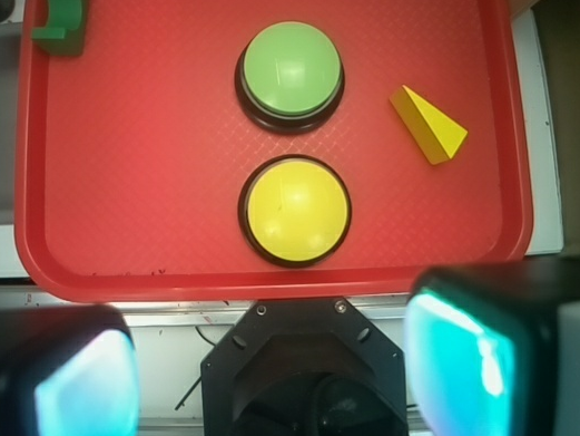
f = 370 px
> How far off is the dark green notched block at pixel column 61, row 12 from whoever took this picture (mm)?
301 mm
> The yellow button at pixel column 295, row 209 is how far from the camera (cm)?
27.5 cm
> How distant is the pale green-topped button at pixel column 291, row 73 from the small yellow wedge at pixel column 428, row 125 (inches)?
4.6 in
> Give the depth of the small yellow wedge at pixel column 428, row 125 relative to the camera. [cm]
28.8 cm
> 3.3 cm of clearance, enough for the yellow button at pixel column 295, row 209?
no
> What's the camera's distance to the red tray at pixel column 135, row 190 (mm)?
309 mm
